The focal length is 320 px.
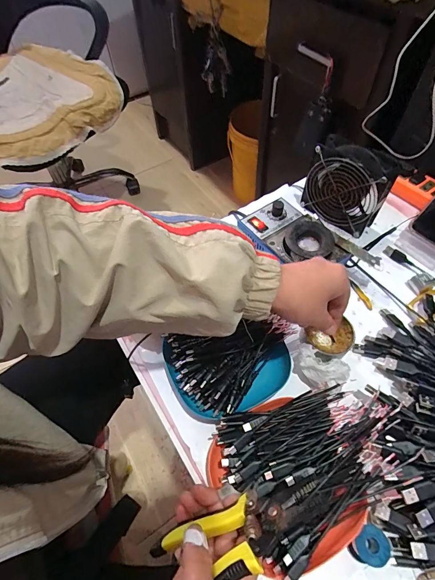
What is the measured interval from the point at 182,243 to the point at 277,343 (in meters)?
0.180

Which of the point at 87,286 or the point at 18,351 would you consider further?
the point at 18,351

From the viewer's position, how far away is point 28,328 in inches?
9.97

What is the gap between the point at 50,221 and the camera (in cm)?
25.7

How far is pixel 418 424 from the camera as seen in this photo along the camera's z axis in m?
0.336

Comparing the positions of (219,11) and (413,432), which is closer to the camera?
(413,432)

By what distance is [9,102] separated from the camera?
0.902 m

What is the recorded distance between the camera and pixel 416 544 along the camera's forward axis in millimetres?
294

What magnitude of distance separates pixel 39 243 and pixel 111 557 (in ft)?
1.362

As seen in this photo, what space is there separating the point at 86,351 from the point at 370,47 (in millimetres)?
664

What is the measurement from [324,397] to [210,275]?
20.1 centimetres

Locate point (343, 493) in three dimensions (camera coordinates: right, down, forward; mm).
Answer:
(117, 190, 301)

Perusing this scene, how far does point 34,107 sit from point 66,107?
4.72 inches

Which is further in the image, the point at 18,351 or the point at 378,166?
the point at 378,166

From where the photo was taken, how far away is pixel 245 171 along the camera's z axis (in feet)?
4.248

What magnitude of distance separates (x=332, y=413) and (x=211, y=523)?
0.513 feet

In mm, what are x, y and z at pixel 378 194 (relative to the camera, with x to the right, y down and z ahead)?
(235, -140, 472)

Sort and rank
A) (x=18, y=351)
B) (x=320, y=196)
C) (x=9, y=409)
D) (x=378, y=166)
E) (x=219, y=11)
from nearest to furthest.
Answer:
1. (x=9, y=409)
2. (x=18, y=351)
3. (x=378, y=166)
4. (x=320, y=196)
5. (x=219, y=11)

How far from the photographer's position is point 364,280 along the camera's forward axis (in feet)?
1.568

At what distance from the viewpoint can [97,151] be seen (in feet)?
4.802

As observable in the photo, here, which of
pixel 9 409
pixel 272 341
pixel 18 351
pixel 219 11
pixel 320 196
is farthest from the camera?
pixel 219 11

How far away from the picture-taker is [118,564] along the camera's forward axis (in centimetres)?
41.2

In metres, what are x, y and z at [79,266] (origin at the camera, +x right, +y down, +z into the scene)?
(-0.110, -0.019, 0.258)
